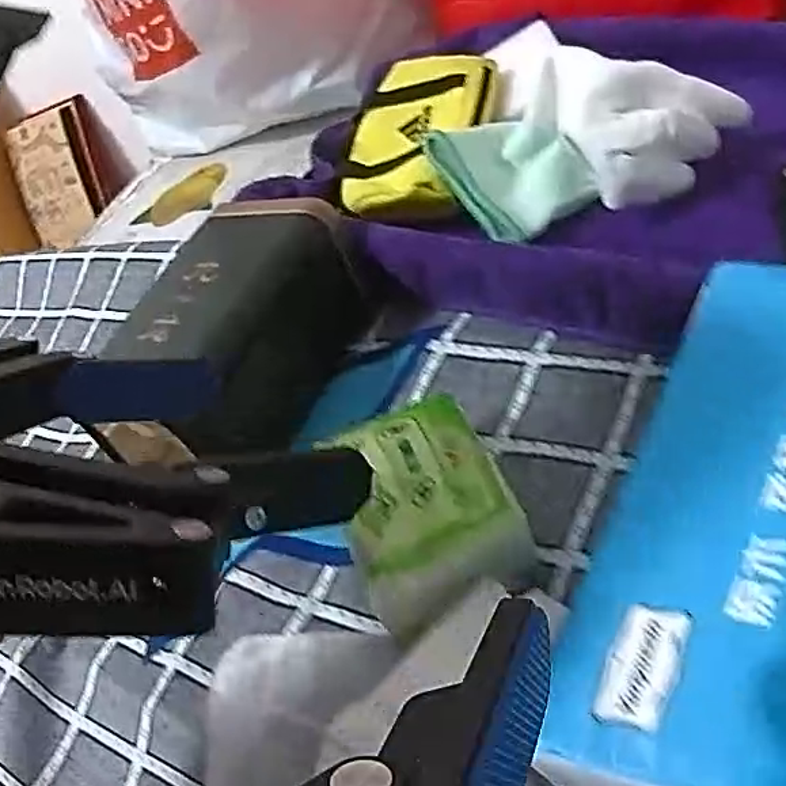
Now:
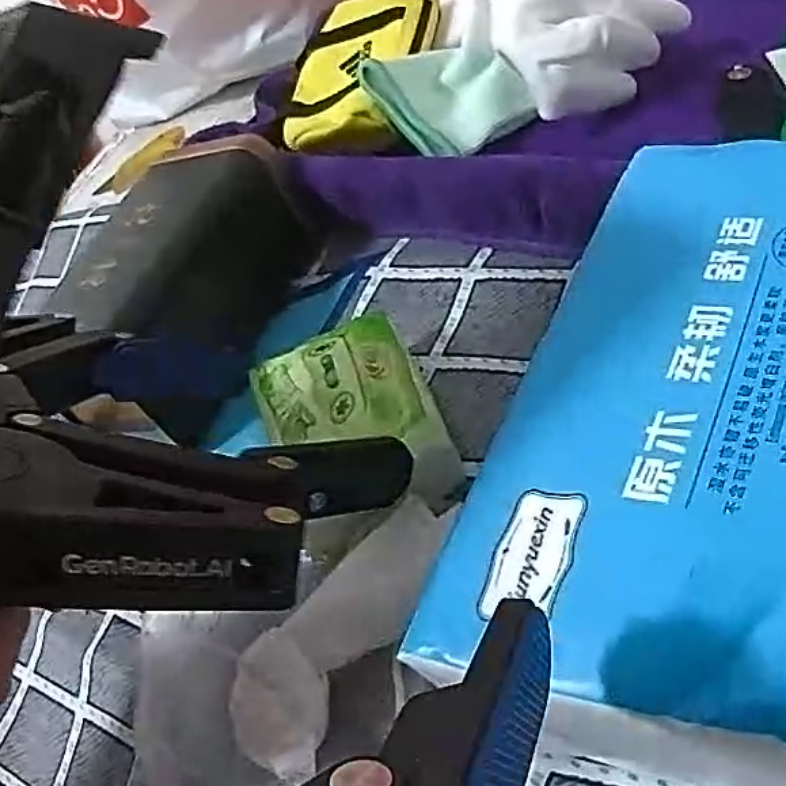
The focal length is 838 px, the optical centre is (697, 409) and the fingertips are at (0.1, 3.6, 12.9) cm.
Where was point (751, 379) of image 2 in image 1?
out of view
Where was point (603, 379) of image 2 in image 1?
[699, 500]
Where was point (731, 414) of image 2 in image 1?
out of view
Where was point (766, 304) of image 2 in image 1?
out of view
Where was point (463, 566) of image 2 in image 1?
[577, 669]
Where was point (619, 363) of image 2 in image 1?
[714, 486]
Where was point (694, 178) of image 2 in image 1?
[774, 304]
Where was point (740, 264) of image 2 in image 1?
out of view
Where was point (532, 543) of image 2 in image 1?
[642, 653]
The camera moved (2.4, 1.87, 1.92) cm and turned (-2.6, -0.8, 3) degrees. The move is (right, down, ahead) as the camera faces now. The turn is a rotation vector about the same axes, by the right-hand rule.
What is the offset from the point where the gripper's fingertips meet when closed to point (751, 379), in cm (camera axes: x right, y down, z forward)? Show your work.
Match in image 1: out of view, so can't triangulate
Depth by eye ~ 16.6 cm
Right of the camera = (x - centre x) * depth / focal length = (751 - 697) * 16.6 / 838 = 1.1 cm
Down from the camera = (y - centre y) * depth / focal length = (379 - 409) * 16.6 / 838 = -0.6 cm
From the fingertips = (right, down, depth) - fingertips = (1.1, -0.6, 16.6) - (0.1, 3.6, 12.9) = (1.0, -4.2, 3.7) cm
Between the fingers? no
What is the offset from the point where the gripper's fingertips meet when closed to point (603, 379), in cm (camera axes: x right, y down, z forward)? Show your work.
Match in image 1: (699, 500)
Lens distortion: small
With the camera's turn undone = (699, 500) rotated by (2.6, 0.8, -3) degrees = (714, 461)
Disparity in x = 714 - 603 = 111 px
Pixels from centre = 714 - 697 = 17 px
Depth = (focal length * move right - pixels from centre * move ahead) / disparity = (838 * 2.4 - 17 * 1.92) / 111 = (2011.2 - 32.64) / 111 = 1978.56 / 111 = 17.8 cm
Right of the camera = (x - centre x) * depth / focal length = (603 - 697) * 17.8 / 838 = -2.0 cm
Down from the camera = (y - centre y) * depth / focal length = (379 - 409) * 17.8 / 838 = -0.6 cm
From the fingertips = (right, down, depth) - fingertips = (-2.0, -0.6, 17.8) - (0.1, 3.6, 12.9) = (-2.1, -4.2, 4.9) cm
Between the fingers? no
